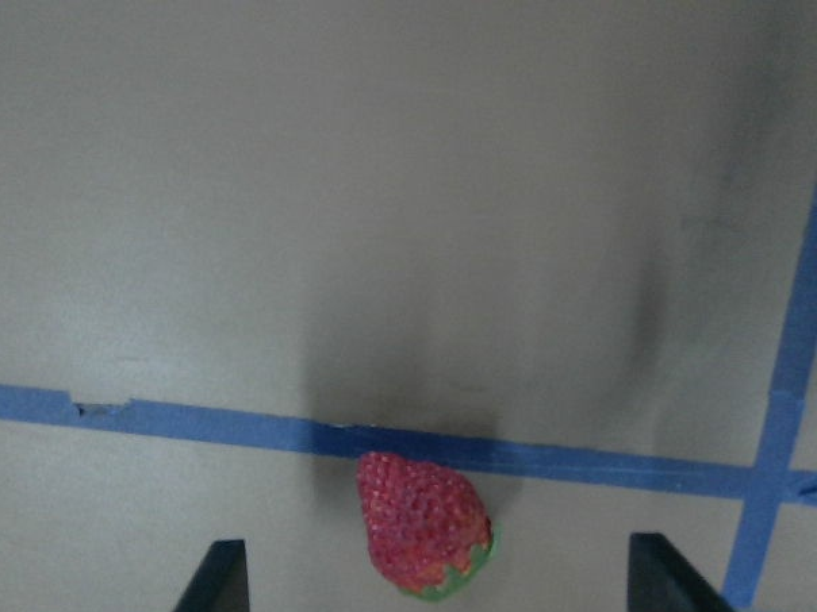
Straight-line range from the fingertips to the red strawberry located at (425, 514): 19mm.
